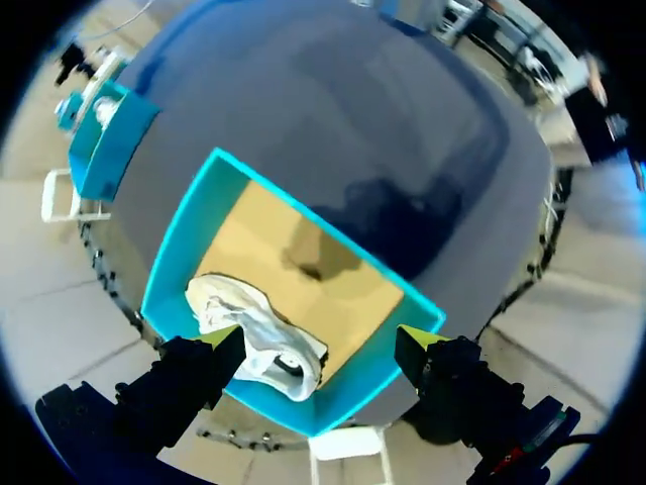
Q1. distance camera the sneaker at <257, 334>
In mm, please. No need to be exact. Just the number.
A1. 292

Q2. How far into the scene is the spot at <477, 108>, counting from the camera (mm)? No need to be exact. Just the number.
A2. 329

Q3. Distance of the spot at <268, 300> from the lens (mm)? No need to be exact. Just the number.
A3. 382

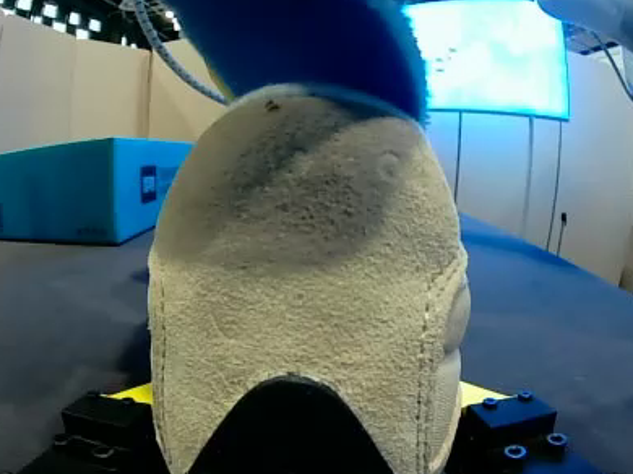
Q4. distance camera the spot at <78, 336>
In mm, please. No need to be exact. Just the number.
A4. 181

Q5. How far into the scene is the spot at <327, 281>, counting from the camera (mm)? No need to be exact. Just the number.
A5. 68

Q6. Distance of the spot at <456, 174> from the lens (mm)? No need to be exact. Just the number.
A6. 2112

